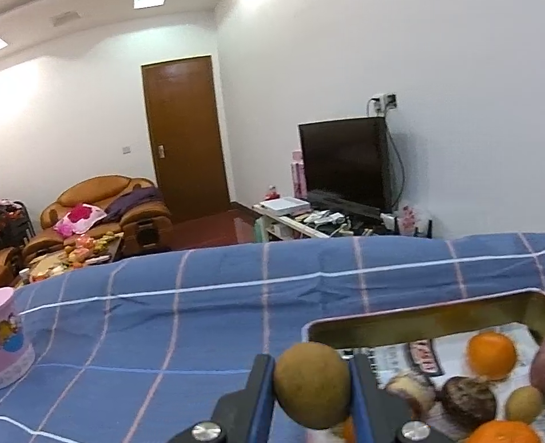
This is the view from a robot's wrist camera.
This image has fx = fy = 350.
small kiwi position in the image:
x=524, y=404
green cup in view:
False
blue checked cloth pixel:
x=121, y=344
